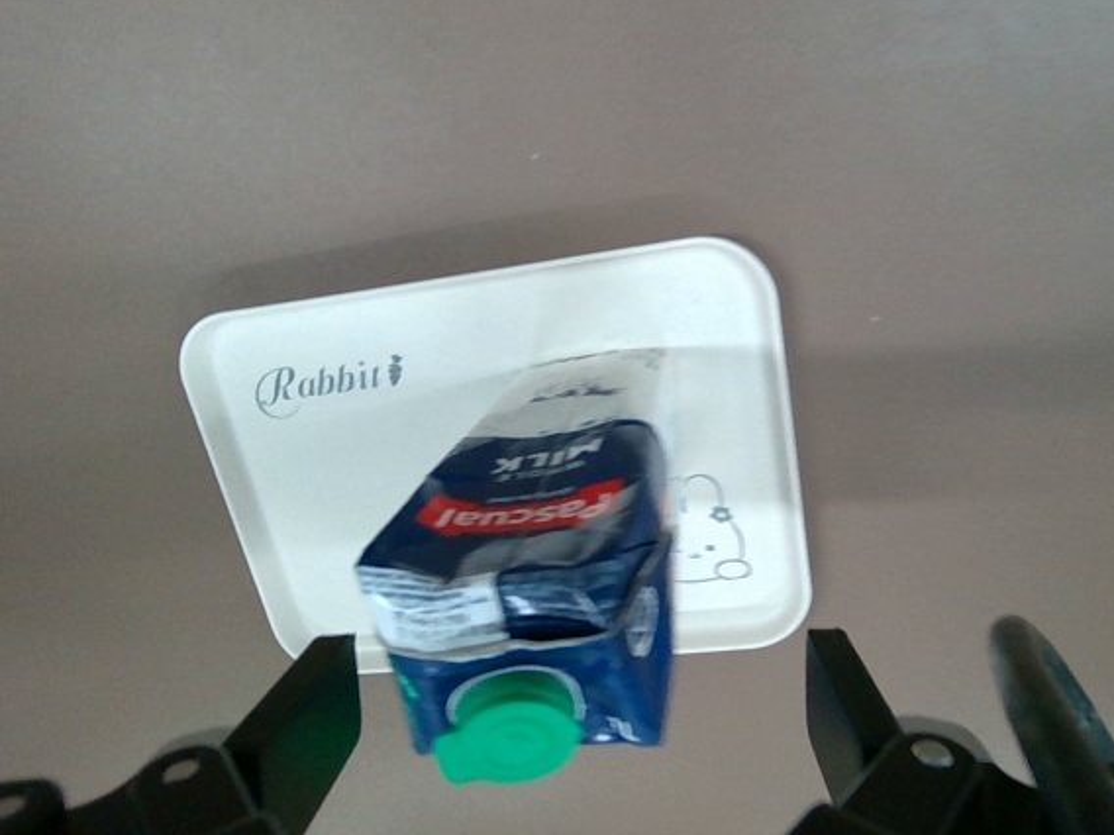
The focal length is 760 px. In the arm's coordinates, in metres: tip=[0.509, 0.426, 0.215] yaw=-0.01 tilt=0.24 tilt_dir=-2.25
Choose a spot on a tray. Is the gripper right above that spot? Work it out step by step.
Tray: pixel (393, 463)
Going straight down, the gripper lands at: (593, 609)
Error right in the image ≈ -0.144 m
Error up in the image ≈ -0.058 m, after correcting for the viewing angle (in raw pixels, the point is above the landing spot)
Image right, in the arm's axes = (cos(yaw), sin(yaw)) = (cos(-0.01), sin(-0.01)) = (1.000, -0.010)
Image up, in the arm's axes = (-sin(yaw), cos(yaw)) = (0.010, 1.000)
Move = error right × image right + error up × image up = -0.144 × (1.000, -0.010) + (-0.058) × (0.010, 1.000) = (-0.145, -0.057) m
Target = tip + move = (0.509, 0.426) + (-0.145, -0.057) = (0.364, 0.369) m
Length of the move = √((-0.145)² + (-0.057)²) = 0.156 m
Lined up (within 0.02 m)? 0.156 ≥ 0.02, so no
